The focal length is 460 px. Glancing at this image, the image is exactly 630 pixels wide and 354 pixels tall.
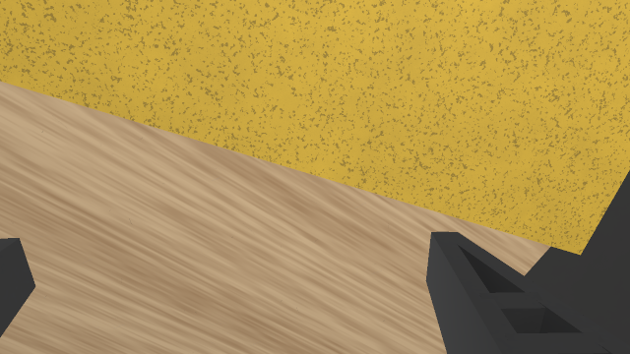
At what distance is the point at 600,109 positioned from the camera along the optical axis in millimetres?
381

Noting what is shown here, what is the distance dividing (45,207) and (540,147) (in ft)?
1.342

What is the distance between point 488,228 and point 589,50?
0.166m

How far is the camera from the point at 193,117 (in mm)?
350

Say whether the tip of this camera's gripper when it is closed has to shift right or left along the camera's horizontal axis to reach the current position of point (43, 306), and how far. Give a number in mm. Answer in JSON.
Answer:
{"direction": "left", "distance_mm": 216}

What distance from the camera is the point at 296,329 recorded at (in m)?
0.425

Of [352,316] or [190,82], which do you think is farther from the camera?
[352,316]

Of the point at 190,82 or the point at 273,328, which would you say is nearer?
the point at 190,82

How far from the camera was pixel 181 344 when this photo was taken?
0.417 metres

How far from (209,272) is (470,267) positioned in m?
0.353

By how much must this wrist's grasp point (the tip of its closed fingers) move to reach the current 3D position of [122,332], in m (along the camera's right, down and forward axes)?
(-0.155, 0.124, 0.322)

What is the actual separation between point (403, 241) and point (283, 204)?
112 millimetres

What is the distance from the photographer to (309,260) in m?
0.402

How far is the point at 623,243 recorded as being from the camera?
1388 millimetres

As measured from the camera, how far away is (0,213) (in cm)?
36.0

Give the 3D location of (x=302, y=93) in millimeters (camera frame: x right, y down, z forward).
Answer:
(-9, -64, 352)

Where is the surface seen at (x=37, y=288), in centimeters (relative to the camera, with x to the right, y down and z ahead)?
(-23.3, 9.4, 38.5)

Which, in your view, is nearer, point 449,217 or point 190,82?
point 190,82

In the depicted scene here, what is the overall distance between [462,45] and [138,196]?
11.07 inches

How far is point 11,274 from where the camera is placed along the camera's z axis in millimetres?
80

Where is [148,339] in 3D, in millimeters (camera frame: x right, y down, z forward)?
(-150, 147, 412)

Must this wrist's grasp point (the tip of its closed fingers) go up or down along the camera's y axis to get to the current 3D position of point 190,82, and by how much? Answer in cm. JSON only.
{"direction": "up", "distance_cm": 8.6}

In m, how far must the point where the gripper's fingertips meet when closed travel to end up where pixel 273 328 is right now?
0.360

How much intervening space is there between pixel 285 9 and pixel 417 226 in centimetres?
21.2

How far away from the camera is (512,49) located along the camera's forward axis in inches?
14.06
